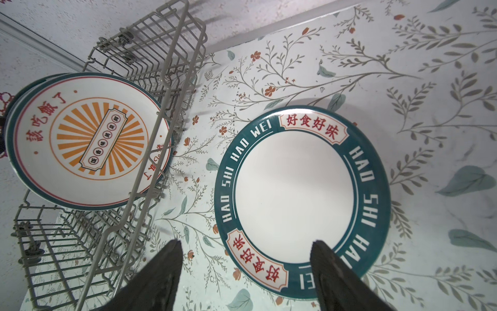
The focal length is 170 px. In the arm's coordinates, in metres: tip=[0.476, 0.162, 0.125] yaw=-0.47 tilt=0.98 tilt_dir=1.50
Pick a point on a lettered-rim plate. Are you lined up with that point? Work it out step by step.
Lettered-rim plate: at (358, 248)
Spot straight below the gripper: (296, 240)
Error right in the picture ≈ 0.054 m
Error up in the picture ≈ -0.005 m
Picture right, in the arm's axes = (cos(yaw), sin(yaw)) = (cos(-0.47), sin(-0.47)) = (0.892, -0.453)
Picture up, in the arm's axes = (-sin(yaw), cos(yaw)) = (0.453, 0.892)
Move = error right * picture right + error up * picture up = 0.054 * (0.892, -0.453) + (-0.005) * (0.453, 0.892) = (0.046, -0.029) m
Target = tip + move = (0.476, 0.162) + (0.046, -0.029) = (0.522, 0.133) m
Distance to move = sqrt(0.046^2 + (-0.029)^2) = 0.054 m
Lined up (within 0.02 m)? 0.054 >= 0.02, so no
